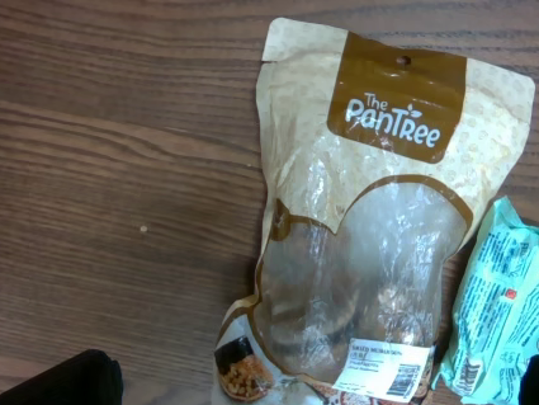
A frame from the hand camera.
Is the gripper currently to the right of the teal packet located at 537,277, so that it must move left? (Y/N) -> N
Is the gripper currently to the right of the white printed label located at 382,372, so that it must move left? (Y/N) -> N
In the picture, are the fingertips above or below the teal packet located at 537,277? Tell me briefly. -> The fingertips appear below the teal packet located at 537,277 in the picture.
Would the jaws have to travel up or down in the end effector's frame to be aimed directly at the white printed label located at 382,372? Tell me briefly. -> It's down.
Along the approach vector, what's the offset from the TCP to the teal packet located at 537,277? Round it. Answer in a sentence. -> The teal packet located at 537,277 lies ahead of the gripper tips, along the gripper axis, by 12 cm.
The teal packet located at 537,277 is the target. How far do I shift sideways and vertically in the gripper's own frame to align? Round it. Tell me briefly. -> Shift 12 cm to the right and 5 cm down.
